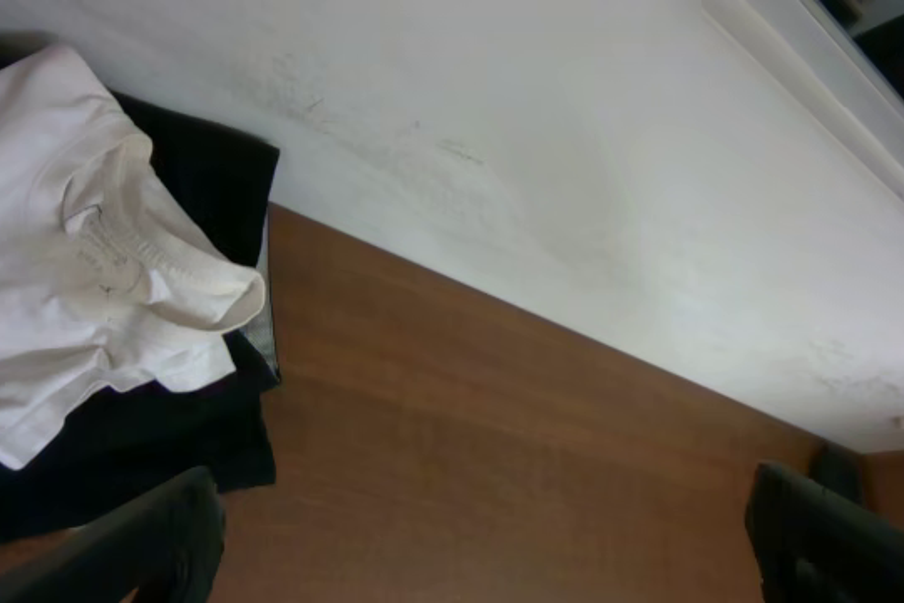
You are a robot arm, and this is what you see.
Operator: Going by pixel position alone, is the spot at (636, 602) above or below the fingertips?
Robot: Below
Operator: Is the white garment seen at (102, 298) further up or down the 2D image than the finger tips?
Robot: Up
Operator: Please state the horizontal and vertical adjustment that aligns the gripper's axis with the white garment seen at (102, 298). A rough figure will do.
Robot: 0.23 meters to the left, 0.07 meters down
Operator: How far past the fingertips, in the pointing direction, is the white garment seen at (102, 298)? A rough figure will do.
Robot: Approximately 0.22 meters
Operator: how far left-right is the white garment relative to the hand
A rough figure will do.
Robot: 0.23 meters to the left
